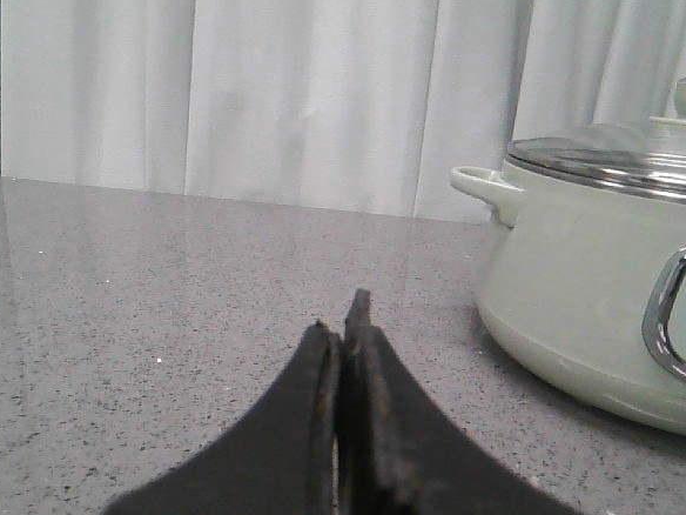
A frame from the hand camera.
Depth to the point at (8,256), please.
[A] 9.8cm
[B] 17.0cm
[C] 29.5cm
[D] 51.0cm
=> D
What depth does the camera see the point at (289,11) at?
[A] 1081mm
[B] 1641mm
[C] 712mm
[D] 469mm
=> C
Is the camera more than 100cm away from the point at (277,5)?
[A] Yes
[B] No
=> B
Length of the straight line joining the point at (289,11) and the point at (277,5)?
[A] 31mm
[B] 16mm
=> B
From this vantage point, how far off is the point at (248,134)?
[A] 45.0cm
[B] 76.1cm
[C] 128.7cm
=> B
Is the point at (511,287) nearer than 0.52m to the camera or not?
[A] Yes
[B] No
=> A
